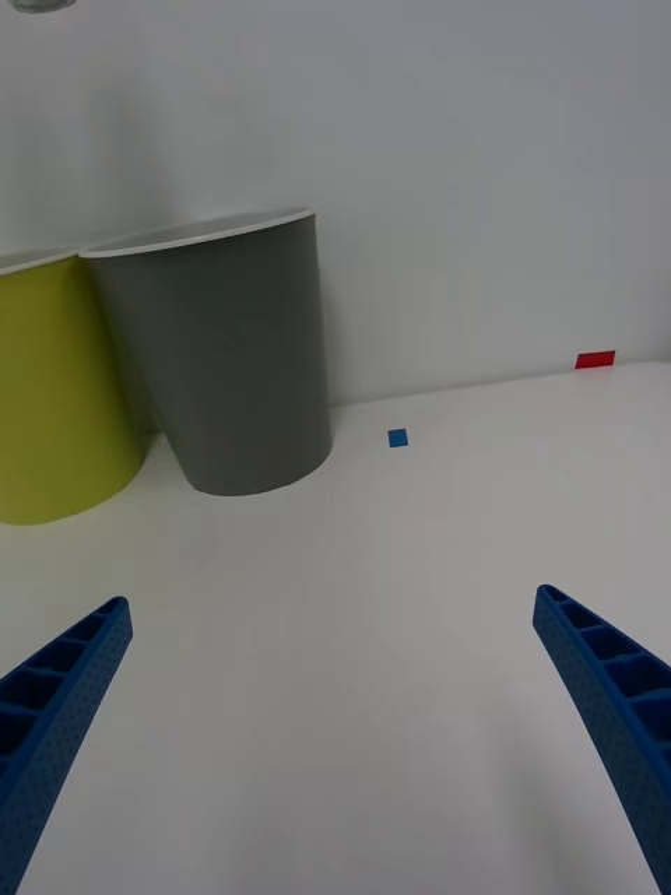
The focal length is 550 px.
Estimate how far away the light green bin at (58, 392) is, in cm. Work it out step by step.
Actual size ≈ 25.6 cm
Opposite edges: (76, 256), (76, 513)
Size in the image = 513 - 256 = 257 px
Depth = focal length × actual size / size in the image = 550 × 25.6 / 257 = 54.8 cm
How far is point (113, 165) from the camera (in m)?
0.57
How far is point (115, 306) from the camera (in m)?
0.47
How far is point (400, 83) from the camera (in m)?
0.50
